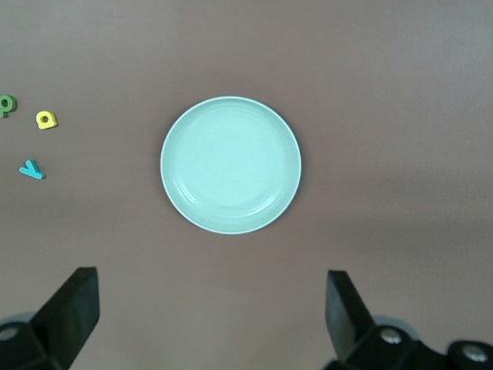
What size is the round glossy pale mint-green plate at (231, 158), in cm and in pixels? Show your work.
Real size ~ 19.7 cm
Opposite edges: (161, 165), (300, 165)
Size in the image = 300 - 161 = 139 px
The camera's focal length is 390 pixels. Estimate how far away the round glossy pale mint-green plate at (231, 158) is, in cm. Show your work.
Distance = focal length * real size / size in the image = 390 * 19.7 / 139 = 55.3 cm
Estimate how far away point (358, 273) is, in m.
0.59
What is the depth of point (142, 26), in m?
0.54
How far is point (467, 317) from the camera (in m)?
0.60
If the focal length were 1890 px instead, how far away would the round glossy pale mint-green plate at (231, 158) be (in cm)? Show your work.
Distance = focal length * real size / size in the image = 1890 * 19.7 / 139 = 267.9 cm
